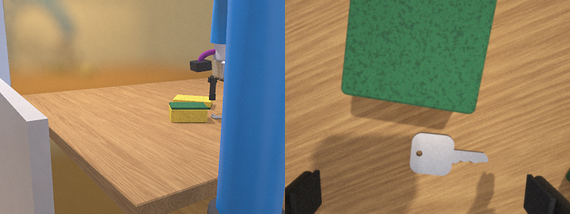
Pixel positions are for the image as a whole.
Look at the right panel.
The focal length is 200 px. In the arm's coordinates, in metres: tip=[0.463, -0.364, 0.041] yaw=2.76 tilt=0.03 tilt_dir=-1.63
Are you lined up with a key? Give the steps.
Key: pixel (439, 154)
Going straight down, the gripper lands at: (424, 157)
Error right in the picture ≈ 0.010 m
Error up in the picture ≈ 0.003 m
Picture right, in the arm's axes = (cos(yaw), sin(yaw)) = (cos(2.76), sin(2.76)) = (-0.928, 0.372)
Picture up, in the arm's axes = (-sin(yaw), cos(yaw)) = (-0.372, -0.928)
Move = error right * picture right + error up * picture up = 0.010 * (-0.928, 0.372) + 0.003 * (-0.372, -0.928) = (-0.010, 0.001) m
Target = tip + move = (0.463, -0.364) + (-0.010, 0.001) = (0.453, -0.363) m
Distance to move = sqrt((-0.010)^2 + 0.001^2) = 0.010 m
Lined up (within 0.02 m)? 0.010 < 0.02, so yes
